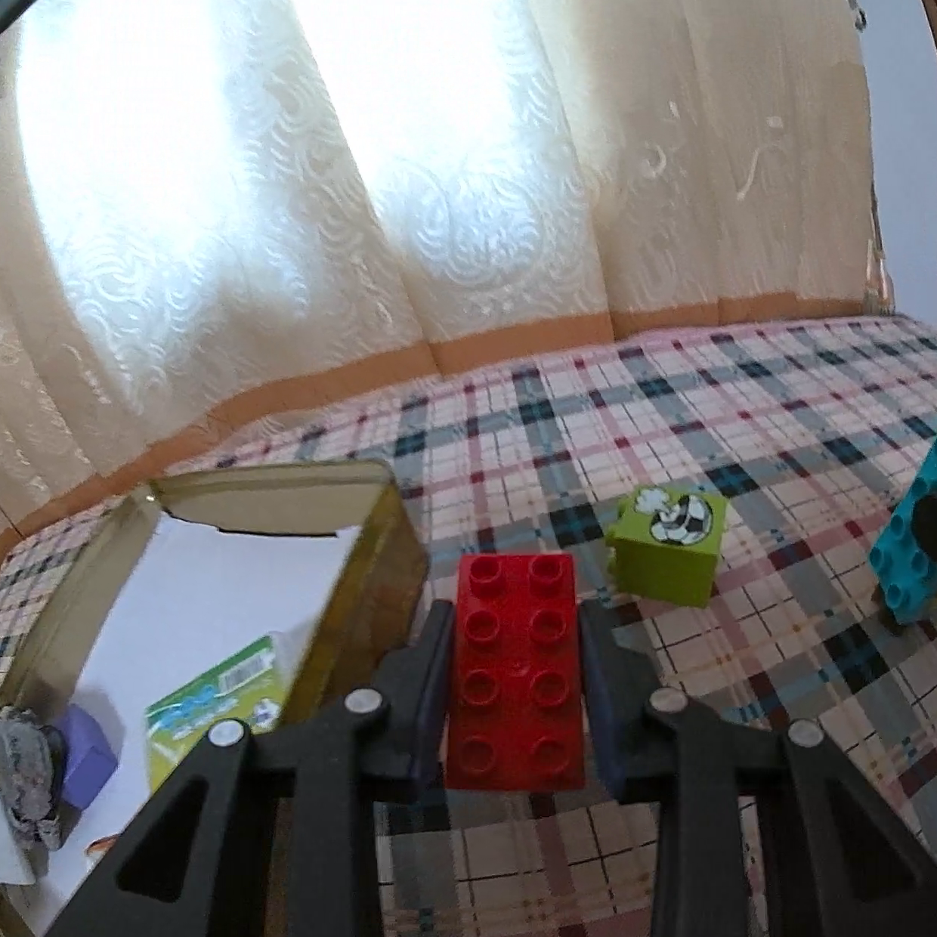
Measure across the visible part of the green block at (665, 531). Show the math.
True size ≈ 4.3 cm
Edges: (654, 600), (672, 489)
Apparent size = √((672 - 654)² + (600 - 489)²) = 112 px
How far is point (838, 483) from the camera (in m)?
0.20
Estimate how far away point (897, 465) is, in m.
0.20
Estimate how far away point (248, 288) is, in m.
0.29
